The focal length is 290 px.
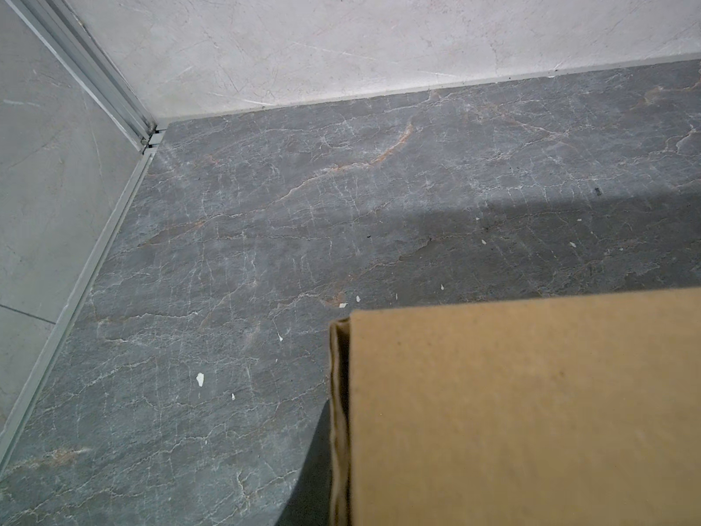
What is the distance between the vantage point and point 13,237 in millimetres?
313

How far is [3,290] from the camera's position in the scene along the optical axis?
1.002 ft

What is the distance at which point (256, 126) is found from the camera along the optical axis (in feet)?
1.266

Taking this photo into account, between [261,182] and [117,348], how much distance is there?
0.672ft

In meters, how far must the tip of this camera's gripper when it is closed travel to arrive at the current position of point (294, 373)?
0.154

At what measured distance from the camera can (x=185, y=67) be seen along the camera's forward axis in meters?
0.390

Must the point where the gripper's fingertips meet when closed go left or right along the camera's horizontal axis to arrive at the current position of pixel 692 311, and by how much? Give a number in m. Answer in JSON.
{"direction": "right", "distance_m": 0.075}

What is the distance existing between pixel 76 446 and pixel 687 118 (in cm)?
62.8

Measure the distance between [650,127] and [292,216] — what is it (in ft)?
1.251

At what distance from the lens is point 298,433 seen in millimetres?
220

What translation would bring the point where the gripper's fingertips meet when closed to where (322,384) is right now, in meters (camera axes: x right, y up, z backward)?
(-0.021, -0.041, -0.135)

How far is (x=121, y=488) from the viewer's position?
0.729 feet

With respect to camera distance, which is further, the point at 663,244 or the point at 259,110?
the point at 259,110

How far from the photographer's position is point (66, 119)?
36.4cm

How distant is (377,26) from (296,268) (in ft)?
0.957

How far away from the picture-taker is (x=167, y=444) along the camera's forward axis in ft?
0.757

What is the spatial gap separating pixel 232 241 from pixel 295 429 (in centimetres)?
18.0

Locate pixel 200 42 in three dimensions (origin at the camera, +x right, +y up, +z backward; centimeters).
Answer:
(-19.2, 26.3, -36.5)

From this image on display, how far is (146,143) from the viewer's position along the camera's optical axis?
451 mm

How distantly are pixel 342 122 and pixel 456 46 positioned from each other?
170mm

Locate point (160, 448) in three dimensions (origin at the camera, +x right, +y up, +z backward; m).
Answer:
(-0.143, -0.130, -0.230)

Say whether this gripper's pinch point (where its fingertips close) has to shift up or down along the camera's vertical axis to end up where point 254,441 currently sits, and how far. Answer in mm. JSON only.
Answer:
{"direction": "down", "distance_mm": 75}

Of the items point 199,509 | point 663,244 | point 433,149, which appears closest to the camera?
point 199,509

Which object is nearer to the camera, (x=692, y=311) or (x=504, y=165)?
(x=692, y=311)

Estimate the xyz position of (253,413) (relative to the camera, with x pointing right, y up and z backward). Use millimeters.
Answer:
(-74, -107, -231)

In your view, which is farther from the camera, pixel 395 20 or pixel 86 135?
pixel 86 135

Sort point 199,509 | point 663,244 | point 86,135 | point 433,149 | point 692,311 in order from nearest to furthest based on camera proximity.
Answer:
point 692,311 < point 199,509 < point 663,244 < point 433,149 < point 86,135
